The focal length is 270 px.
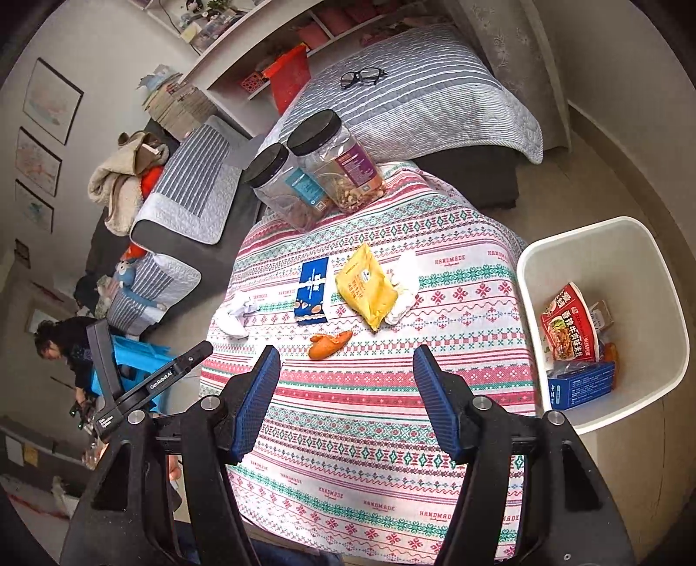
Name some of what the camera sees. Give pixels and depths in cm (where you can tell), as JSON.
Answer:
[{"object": "white paper", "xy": [235, 316], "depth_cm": 47.1}, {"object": "red packet", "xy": [566, 325], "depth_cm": 31.0}, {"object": "blue box", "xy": [581, 385]}, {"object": "white bin", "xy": [548, 261], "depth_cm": 27.2}, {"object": "yellow wrapper", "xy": [368, 290], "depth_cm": 34.3}, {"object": "orange peel", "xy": [329, 344], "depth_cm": 35.2}]

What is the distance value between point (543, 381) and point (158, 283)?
4.177 feet

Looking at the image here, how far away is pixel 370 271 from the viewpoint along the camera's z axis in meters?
0.35

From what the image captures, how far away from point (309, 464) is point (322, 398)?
0.10m

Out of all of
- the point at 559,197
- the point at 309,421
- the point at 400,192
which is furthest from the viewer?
the point at 559,197

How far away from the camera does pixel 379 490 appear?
0.793 ft

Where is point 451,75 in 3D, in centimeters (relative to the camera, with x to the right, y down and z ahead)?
(17.0, -34.6, 31.8)

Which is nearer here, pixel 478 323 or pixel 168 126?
pixel 478 323

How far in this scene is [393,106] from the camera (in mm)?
379

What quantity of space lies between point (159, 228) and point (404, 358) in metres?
0.85

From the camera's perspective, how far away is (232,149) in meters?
1.07

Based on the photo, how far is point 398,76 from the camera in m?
0.37

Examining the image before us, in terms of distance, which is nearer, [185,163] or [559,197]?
[559,197]

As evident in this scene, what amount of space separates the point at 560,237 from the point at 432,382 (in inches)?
11.06

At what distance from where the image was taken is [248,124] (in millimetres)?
920

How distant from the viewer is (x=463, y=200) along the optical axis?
0.44 m

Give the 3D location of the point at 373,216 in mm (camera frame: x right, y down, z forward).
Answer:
(40, -111, 425)

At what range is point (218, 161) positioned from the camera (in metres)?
0.98
